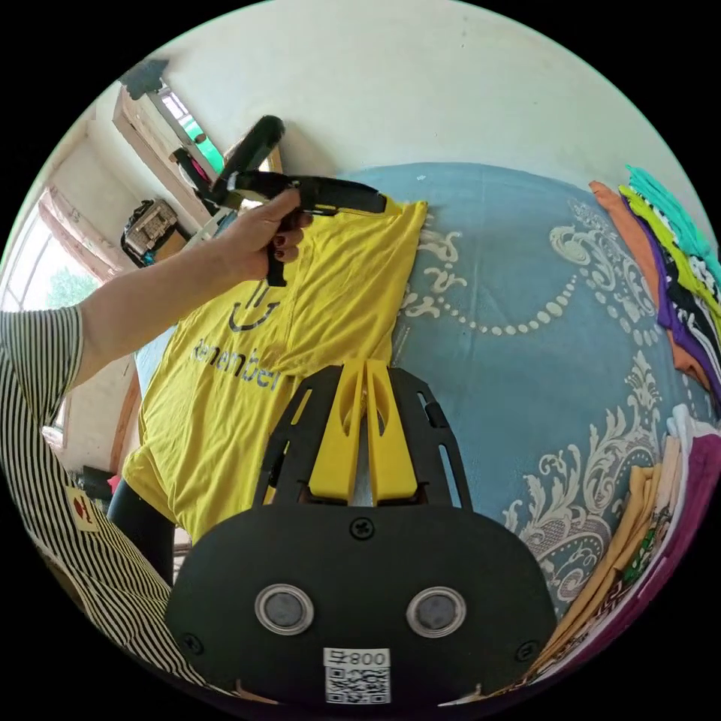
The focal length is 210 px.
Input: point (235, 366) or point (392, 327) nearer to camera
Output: point (392, 327)
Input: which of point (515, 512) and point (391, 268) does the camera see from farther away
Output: point (391, 268)
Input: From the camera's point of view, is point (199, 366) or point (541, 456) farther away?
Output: point (199, 366)
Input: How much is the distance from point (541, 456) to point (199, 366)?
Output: 0.52 meters
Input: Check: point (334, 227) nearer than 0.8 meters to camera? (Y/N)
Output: Y
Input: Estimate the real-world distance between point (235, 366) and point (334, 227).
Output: 0.31 meters
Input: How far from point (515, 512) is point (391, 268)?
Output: 0.29 meters
